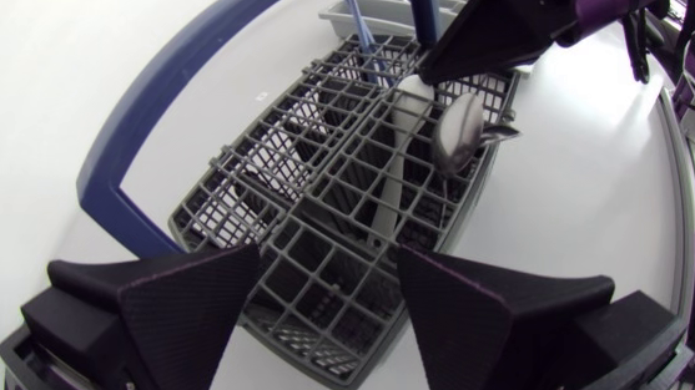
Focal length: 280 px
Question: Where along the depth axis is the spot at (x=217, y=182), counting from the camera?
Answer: Close to 0.166 m.

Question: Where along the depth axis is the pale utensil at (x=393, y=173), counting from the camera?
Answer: Close to 0.143 m.

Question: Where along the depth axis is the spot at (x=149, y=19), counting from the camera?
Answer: Close to 0.386 m.

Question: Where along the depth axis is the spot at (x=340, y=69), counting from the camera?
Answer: Close to 0.194 m.

